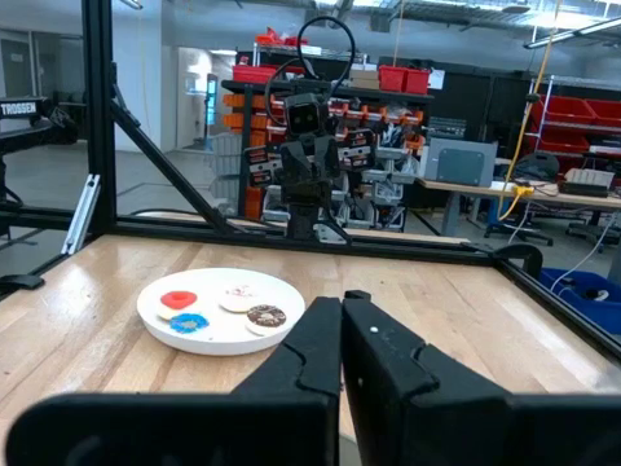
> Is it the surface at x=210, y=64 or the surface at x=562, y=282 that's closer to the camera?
surface at x=562, y=282
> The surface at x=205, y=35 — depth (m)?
4.56
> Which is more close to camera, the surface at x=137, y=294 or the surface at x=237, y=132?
surface at x=137, y=294
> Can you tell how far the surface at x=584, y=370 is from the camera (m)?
0.47
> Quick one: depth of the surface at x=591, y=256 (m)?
3.35
